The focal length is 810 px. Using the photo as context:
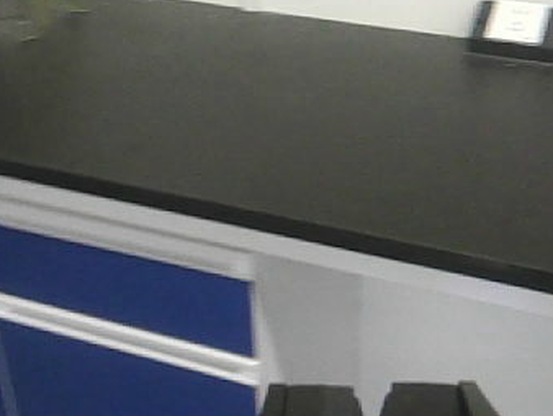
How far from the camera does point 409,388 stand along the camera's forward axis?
11.5cm

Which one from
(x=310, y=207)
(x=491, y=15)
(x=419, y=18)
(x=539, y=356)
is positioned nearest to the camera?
(x=310, y=207)

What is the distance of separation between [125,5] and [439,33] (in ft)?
1.891

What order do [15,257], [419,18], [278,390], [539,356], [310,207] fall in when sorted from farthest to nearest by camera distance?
1. [419,18]
2. [539,356]
3. [15,257]
4. [310,207]
5. [278,390]

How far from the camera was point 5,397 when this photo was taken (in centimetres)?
115.5

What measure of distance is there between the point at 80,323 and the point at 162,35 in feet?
1.779

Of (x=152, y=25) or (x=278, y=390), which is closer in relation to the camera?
(x=278, y=390)

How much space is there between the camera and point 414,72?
1.188 metres

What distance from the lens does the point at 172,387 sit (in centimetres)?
100.1

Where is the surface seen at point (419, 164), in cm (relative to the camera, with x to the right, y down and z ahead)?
(16.1, -4.9, 90.0)

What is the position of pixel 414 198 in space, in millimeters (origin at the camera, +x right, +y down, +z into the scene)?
(142, -9, 823)

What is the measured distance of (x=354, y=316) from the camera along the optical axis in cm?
124.7

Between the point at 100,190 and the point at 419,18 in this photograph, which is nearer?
the point at 100,190

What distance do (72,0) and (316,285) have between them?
0.788 m

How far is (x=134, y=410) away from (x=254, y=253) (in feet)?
1.052

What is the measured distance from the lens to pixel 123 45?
1312mm

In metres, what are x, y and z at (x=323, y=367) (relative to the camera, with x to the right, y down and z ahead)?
(0.065, 0.226, 1.135)

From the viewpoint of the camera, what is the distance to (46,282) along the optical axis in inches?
40.10

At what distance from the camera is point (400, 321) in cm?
126.8

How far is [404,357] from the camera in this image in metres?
1.292

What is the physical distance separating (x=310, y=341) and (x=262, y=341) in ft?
0.524

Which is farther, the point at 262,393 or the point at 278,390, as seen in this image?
the point at 262,393

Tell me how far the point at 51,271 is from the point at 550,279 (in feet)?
1.955
